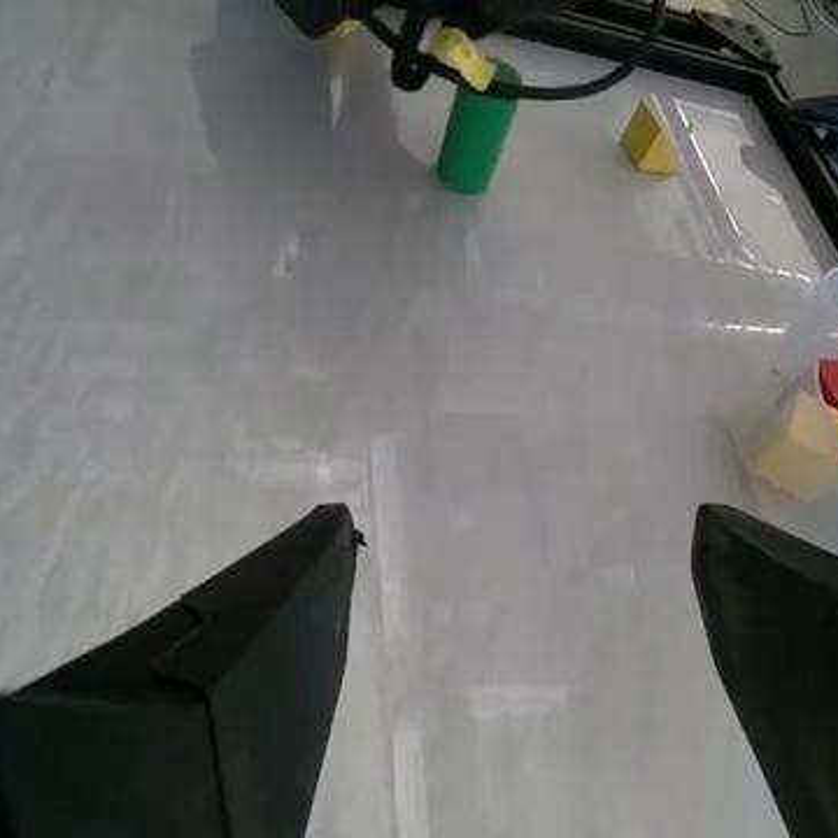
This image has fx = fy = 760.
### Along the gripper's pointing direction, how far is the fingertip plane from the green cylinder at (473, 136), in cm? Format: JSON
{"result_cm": 31.2}

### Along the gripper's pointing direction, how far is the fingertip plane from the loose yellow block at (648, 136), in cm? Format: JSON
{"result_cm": 39.6}

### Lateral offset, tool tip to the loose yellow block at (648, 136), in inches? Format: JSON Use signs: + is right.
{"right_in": 4.5}

